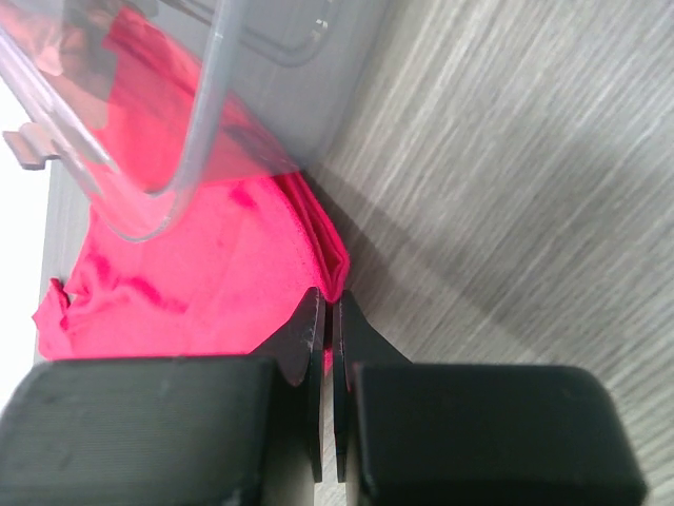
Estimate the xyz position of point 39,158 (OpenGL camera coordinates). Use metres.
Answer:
(-0.120, 0.038, -0.164)

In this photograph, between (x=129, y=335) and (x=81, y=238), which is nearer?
(x=129, y=335)

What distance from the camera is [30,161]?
16.3 centimetres

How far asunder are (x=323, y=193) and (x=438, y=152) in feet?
0.20

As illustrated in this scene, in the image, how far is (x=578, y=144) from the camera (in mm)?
126

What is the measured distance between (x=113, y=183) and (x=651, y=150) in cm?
17.4

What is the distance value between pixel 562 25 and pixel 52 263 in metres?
0.61

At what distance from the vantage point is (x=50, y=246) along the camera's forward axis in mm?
531

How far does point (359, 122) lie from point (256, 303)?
0.12 meters

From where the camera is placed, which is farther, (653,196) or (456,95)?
(456,95)

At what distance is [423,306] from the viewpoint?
0.551 feet

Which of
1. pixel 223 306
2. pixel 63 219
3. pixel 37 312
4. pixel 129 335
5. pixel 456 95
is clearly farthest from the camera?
pixel 37 312

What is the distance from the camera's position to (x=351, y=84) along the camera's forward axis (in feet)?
0.58

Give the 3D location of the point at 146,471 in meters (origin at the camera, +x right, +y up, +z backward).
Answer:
(-0.014, -0.016, -0.030)

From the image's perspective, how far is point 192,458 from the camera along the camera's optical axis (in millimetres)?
33

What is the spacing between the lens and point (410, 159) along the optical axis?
6.53 inches

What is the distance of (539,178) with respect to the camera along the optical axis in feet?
0.44
